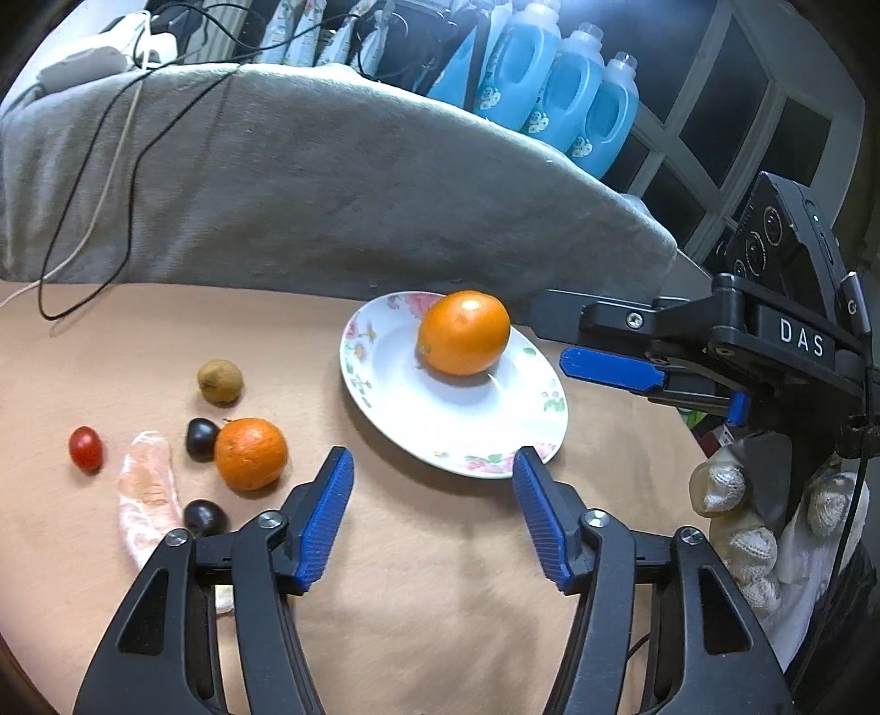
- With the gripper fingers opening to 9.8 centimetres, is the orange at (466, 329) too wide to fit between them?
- No.
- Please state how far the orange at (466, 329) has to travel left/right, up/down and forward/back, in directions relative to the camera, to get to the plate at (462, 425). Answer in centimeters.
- 0.2 centimetres left, 7.0 centimetres down, 0.3 centimetres forward.
